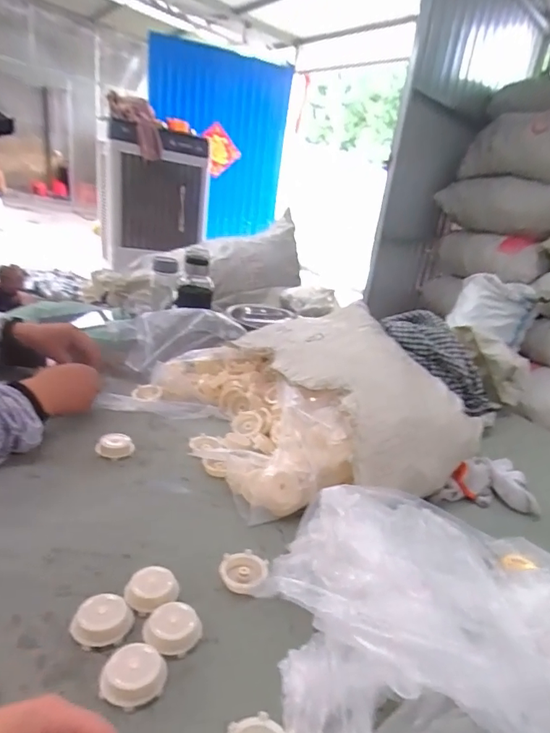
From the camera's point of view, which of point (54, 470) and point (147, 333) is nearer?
point (54, 470)

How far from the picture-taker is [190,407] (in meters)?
0.917

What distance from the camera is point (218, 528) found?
2.009 ft

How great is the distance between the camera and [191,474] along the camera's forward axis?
28.44 inches

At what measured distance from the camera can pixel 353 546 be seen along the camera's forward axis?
1.339ft

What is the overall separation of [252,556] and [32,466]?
35.6 centimetres

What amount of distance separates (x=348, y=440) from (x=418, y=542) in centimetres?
22.6

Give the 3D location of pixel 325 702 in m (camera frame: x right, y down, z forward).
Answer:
(0.042, 0.285, 0.368)

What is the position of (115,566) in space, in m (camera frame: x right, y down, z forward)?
(-0.182, 0.231, 0.533)

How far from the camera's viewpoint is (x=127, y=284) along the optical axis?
1.859 meters

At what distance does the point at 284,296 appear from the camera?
1.537m

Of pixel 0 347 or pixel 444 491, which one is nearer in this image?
pixel 444 491

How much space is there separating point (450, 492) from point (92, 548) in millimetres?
540

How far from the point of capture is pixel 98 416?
85.5cm

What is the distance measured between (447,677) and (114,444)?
58.3 cm

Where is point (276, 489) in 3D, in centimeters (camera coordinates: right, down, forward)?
(0.3, 17.3, 64.5)

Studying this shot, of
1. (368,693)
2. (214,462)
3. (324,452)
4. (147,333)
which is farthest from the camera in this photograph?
(147,333)

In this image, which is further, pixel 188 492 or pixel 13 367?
pixel 13 367

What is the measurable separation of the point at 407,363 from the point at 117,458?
0.530 metres

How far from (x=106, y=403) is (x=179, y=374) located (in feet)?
0.473

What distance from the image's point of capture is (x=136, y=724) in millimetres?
370

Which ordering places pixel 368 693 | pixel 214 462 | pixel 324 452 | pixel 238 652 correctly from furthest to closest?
1. pixel 214 462
2. pixel 324 452
3. pixel 238 652
4. pixel 368 693

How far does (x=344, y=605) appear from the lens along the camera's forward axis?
0.361 meters
